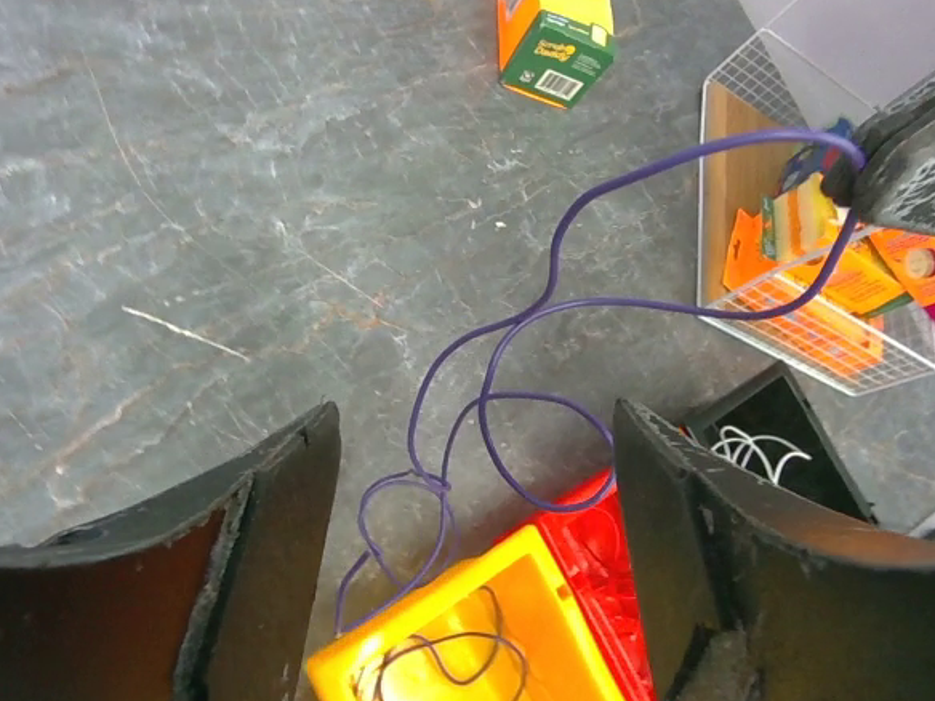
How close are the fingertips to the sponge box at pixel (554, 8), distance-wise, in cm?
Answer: 43.4 centimetres.
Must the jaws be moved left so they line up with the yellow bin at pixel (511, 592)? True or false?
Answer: False.
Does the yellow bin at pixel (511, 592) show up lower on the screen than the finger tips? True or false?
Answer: True.
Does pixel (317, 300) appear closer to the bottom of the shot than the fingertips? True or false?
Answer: False.
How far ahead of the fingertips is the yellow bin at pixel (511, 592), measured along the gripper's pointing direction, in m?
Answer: 0.028 metres.
